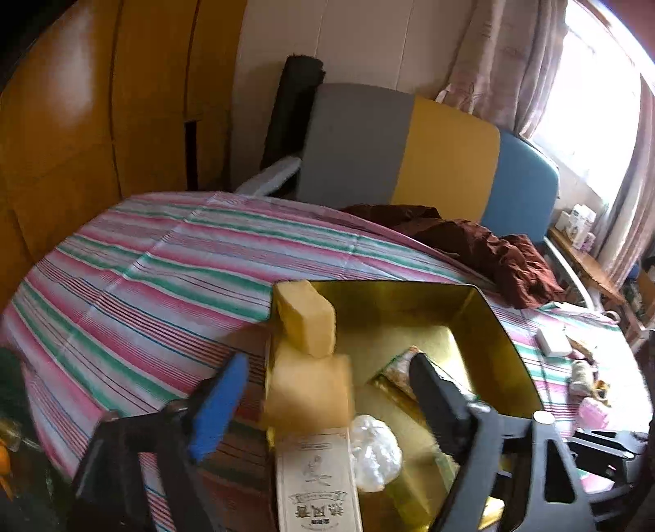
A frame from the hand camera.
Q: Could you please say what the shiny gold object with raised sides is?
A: It is a gold-coloured tray.
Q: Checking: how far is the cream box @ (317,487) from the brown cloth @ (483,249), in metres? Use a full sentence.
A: As the crow flies, the cream box @ (317,487) to the brown cloth @ (483,249) is 0.450 m.
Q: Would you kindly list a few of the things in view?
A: Chair, tablecloth, tray, curtains, box, crumpled plastic
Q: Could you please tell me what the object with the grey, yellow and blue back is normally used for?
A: Sitting on
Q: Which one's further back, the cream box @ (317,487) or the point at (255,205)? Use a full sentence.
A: Between the cream box @ (317,487) and the point at (255,205), the more distant from the lens is the point at (255,205).
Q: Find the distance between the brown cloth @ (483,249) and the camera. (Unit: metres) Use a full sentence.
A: The camera is separated from the brown cloth @ (483,249) by 0.397 m.
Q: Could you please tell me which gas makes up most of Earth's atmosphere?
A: Nitrogen
